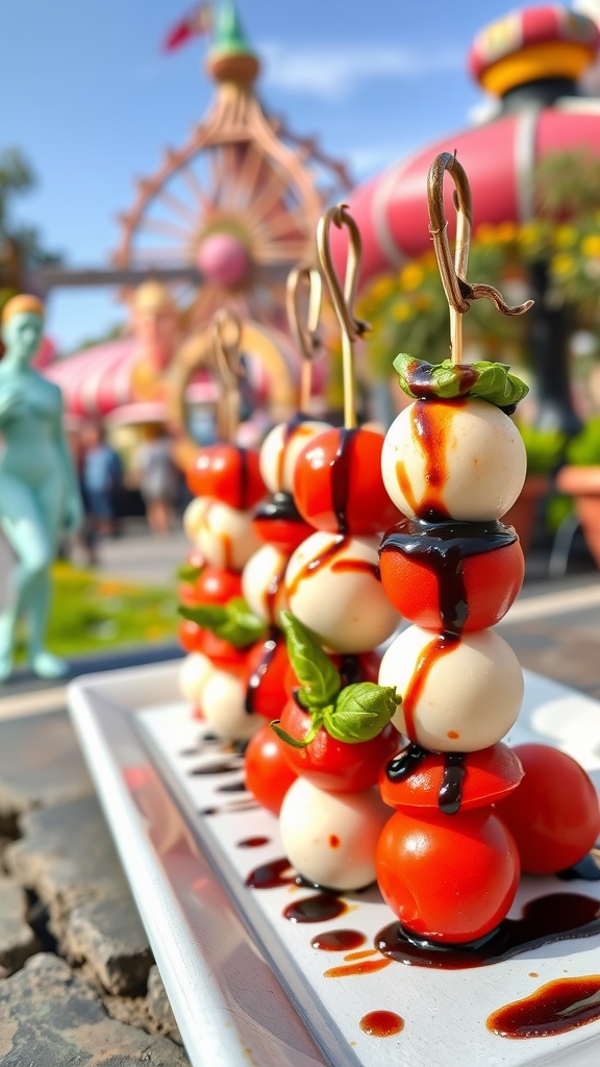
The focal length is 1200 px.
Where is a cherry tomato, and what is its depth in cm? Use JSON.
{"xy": [450, 574], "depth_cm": 21.5}
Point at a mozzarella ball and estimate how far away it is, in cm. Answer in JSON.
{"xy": [454, 460], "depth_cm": 21.2}
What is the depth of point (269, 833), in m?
0.274
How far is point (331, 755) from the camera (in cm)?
23.7
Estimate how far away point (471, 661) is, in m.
0.219
